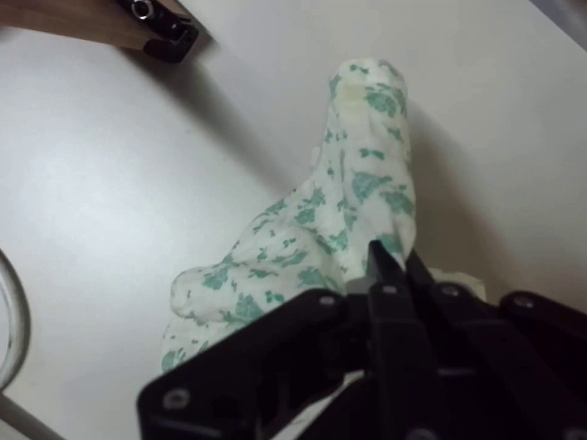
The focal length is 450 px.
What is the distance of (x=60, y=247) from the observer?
1.023 feet

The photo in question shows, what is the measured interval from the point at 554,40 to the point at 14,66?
0.37 metres

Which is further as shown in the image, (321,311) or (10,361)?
(10,361)

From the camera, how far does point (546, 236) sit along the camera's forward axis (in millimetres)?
311

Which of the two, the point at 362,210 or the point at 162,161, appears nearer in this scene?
the point at 362,210

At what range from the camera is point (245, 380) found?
0.09 metres

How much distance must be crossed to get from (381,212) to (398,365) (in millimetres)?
79

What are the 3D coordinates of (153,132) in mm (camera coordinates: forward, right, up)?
(313, -96, 60)

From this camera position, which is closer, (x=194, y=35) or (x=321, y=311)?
(x=321, y=311)

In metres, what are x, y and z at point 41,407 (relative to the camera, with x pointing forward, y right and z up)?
(0.311, -0.170, -0.127)

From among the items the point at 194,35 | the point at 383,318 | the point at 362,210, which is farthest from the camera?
the point at 194,35

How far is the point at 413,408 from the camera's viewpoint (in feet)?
0.24

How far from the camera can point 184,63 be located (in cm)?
31.3

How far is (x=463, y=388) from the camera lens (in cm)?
9.0

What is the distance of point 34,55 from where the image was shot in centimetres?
31.3

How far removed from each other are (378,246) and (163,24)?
0.21m

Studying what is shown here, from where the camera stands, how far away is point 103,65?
1.026 ft

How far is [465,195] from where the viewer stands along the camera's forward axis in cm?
31.2

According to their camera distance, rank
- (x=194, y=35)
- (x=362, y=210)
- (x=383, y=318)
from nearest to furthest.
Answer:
1. (x=383, y=318)
2. (x=362, y=210)
3. (x=194, y=35)

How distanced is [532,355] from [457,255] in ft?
0.76

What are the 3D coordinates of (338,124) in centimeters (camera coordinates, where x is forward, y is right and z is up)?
(18.5, 1.9, 3.9)

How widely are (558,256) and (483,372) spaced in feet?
0.88

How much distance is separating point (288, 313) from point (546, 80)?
29.4 cm
